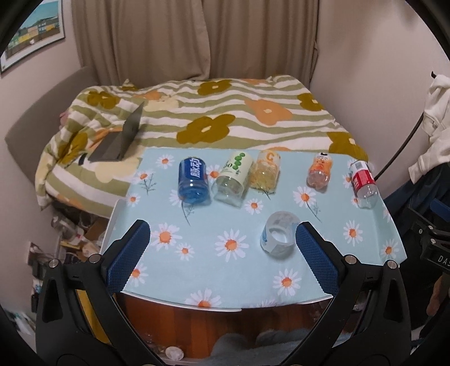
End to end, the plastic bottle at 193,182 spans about 4.1 inches.
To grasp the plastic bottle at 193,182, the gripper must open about 2.3 inches.
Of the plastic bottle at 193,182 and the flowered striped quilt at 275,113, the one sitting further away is the flowered striped quilt.
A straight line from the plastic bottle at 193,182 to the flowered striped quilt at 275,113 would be 32.3 inches long.
